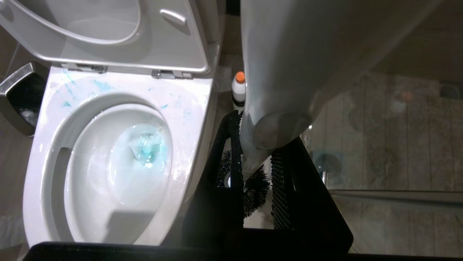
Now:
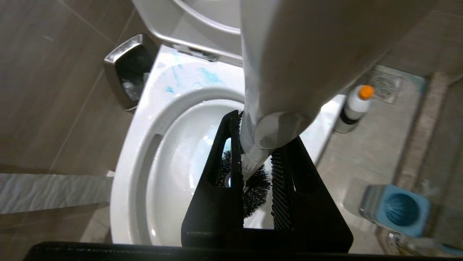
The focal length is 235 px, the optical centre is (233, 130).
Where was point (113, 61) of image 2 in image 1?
[4, 92]
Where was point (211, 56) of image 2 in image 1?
[100, 68]
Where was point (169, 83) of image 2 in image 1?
[65, 99]
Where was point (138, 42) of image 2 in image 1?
[29, 70]
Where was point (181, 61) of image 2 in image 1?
[73, 78]
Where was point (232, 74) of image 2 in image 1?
[122, 80]
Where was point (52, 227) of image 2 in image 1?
out of view
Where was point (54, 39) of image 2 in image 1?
out of view
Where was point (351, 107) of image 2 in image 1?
[234, 91]
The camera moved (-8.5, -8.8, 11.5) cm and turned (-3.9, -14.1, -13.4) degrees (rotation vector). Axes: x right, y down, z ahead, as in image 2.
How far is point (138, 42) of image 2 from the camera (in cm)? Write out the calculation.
Match in image 1: (29, 70)
Lens distortion: small
Corrected for the turn = (29, 70) rotated by (3.9, 14.1, 13.4) degrees = (128, 29)
Parallax in y = 29 − 42 = -13 px
Pixels from centre = 29 − 130 = -101 px
Depth = (focal length × move down − pixels from centre × move ahead) ÷ parallax = (235 × (-8.8) − (-101) × 11.5) ÷ (-13) = (-2068 − (-1161.5)) ÷ (-13) = -906.5 ÷ (-13) = 69.7 cm
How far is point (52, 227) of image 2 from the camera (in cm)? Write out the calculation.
Match in image 1: out of view, so can't triangulate
Depth by eye ≈ 79.4 cm
